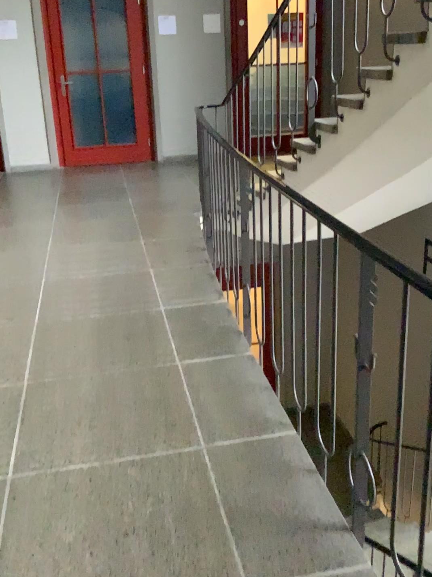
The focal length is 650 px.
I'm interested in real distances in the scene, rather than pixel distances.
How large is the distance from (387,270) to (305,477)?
895 mm

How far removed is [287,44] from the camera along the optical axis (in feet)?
13.5

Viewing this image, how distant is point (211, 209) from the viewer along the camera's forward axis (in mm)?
3503

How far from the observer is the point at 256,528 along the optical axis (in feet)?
6.71

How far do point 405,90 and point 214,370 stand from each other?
61.3 inches

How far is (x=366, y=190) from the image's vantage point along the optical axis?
4.01 metres

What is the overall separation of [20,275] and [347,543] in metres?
2.96

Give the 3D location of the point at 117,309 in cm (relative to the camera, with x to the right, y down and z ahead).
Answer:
(-56, 12, 371)

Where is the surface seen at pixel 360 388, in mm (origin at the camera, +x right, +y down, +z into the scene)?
(398, 275, 1803)

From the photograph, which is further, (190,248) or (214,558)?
(190,248)

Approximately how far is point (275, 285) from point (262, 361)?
486 mm

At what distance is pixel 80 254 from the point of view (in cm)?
465

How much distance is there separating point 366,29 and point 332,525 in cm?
221

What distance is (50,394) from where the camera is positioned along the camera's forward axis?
2.82m

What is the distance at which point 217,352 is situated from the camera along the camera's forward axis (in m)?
3.18

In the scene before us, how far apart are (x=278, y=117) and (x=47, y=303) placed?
1.94 m

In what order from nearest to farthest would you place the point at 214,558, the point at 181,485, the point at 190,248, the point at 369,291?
the point at 369,291, the point at 214,558, the point at 181,485, the point at 190,248

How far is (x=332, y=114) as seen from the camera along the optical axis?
3.61 m

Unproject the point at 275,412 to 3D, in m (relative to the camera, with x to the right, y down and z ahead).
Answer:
(0.24, 0.50, 2.66)

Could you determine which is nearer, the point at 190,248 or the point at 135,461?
the point at 135,461

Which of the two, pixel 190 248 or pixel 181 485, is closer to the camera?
pixel 181 485

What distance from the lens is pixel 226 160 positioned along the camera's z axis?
10.9ft

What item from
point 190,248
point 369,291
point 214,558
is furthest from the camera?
point 190,248
